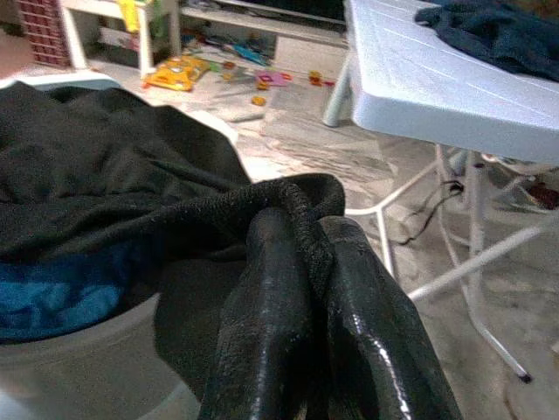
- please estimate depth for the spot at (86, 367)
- The depth is 312mm.
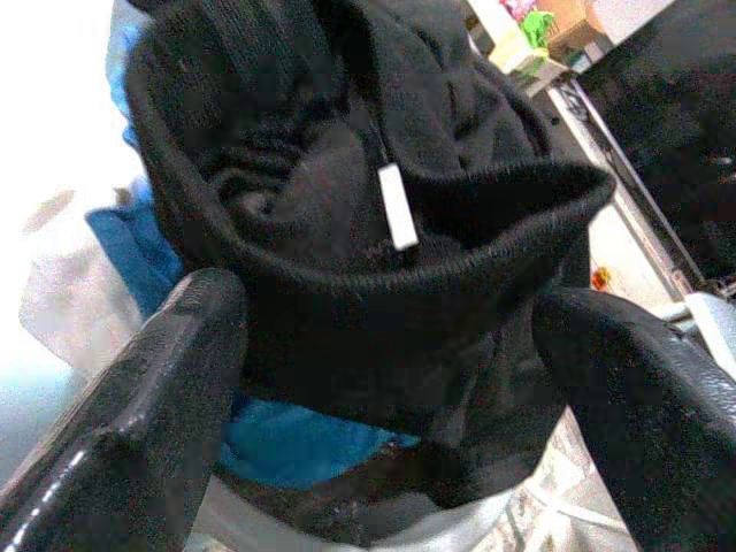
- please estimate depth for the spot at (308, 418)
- The depth is 235mm.
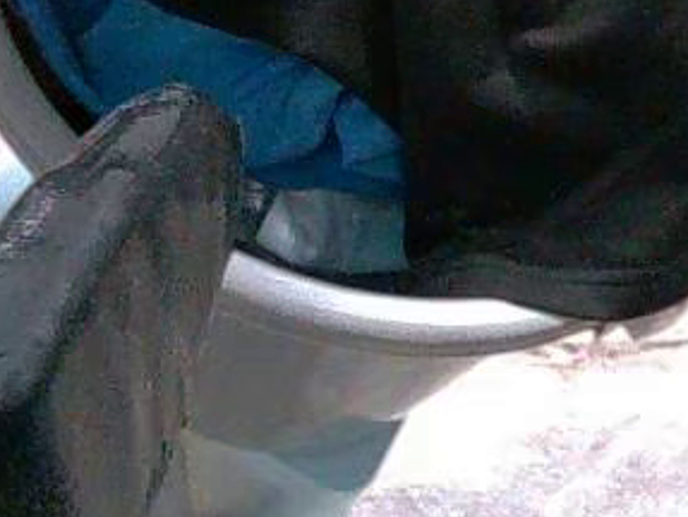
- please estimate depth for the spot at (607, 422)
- The depth is 954mm.
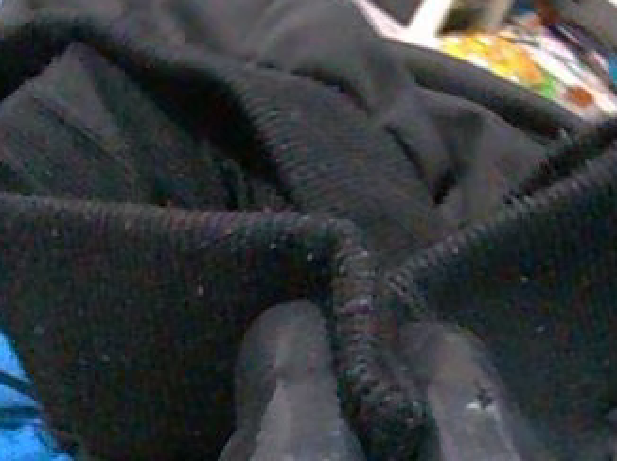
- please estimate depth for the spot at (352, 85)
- The depth is 149mm.
